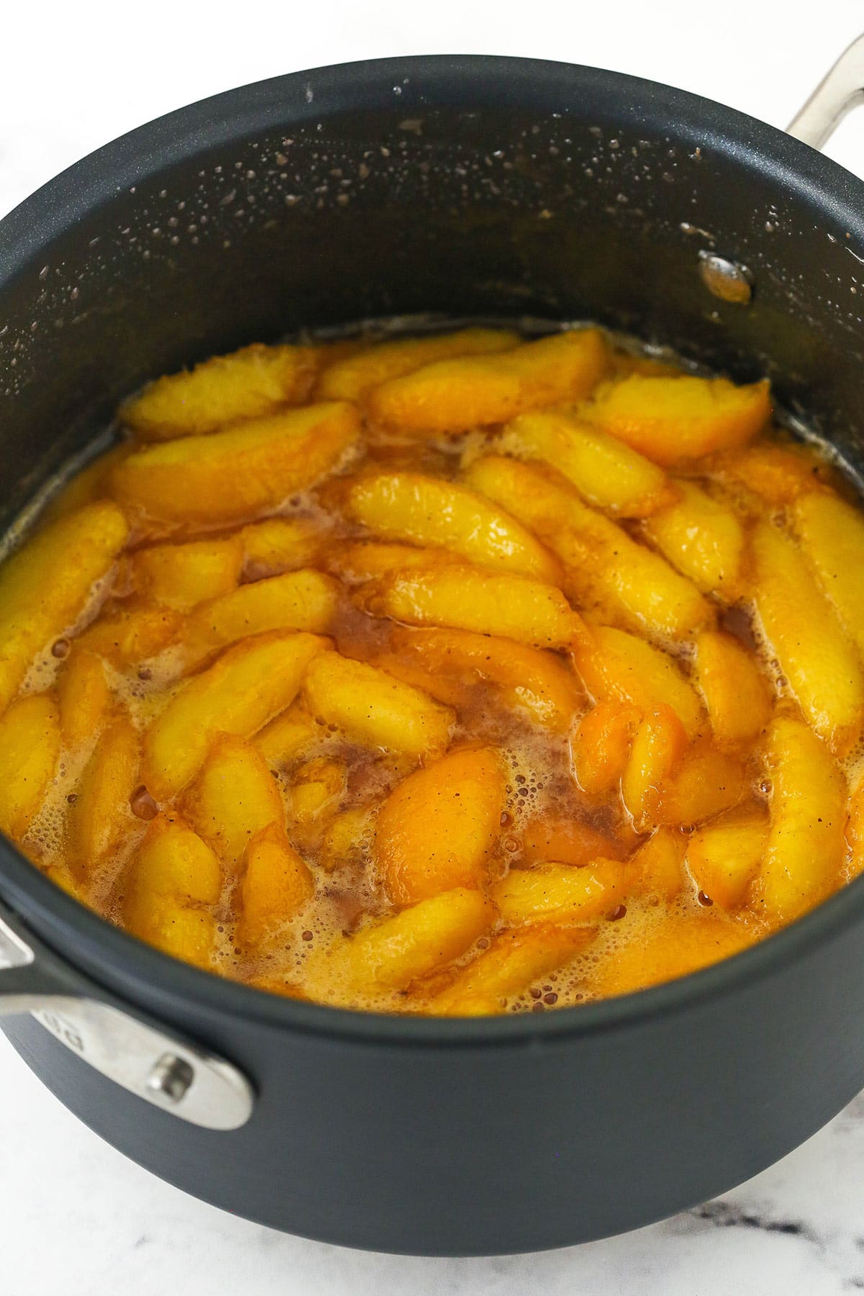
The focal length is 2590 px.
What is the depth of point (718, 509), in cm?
62.4
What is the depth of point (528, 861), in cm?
57.2
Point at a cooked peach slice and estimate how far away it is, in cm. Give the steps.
Location: (236, 466)
Endpoints: (119, 499), (358, 432)
Apparent size = √((358 - 119)² + (499 - 432)²) = 248 px
True size ≈ 6.0 cm
Distance = focal length × true size / apparent size = 2590 × 6.0 / 248 = 62.7 cm
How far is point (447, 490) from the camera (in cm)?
62.0
